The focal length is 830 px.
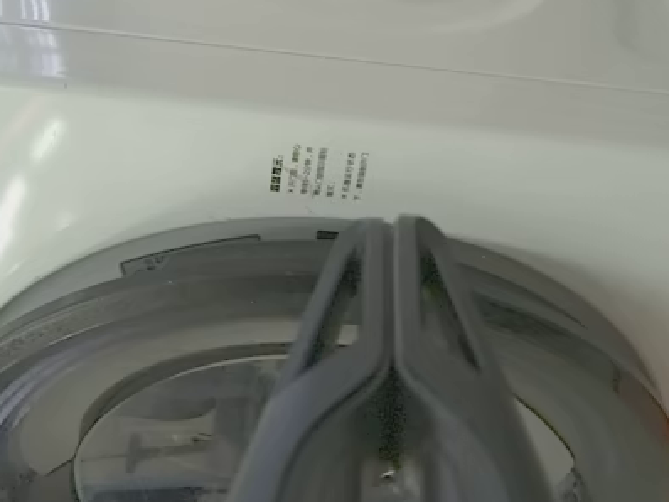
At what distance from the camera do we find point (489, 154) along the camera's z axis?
1.346ft

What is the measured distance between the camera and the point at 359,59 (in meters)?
0.434

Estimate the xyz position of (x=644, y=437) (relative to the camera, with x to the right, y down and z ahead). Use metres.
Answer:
(0.181, 0.108, 0.490)

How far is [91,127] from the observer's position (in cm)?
40.4

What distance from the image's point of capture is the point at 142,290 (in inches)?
17.18

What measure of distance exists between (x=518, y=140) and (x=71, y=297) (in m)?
0.246

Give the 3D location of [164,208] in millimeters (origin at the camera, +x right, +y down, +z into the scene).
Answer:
(-90, -23, 437)

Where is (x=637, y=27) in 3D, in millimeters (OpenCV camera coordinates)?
(187, -139, 498)

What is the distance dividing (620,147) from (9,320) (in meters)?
0.338

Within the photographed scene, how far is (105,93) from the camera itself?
0.394m

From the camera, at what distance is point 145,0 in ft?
1.513

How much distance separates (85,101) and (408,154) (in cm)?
15.8

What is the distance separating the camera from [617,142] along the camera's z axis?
40.6 centimetres

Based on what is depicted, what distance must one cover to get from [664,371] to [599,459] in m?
0.068

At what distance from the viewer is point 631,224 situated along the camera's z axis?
0.439m

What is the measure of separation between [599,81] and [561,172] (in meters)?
0.064

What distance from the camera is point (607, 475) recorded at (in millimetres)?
517

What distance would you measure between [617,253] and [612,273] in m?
0.015
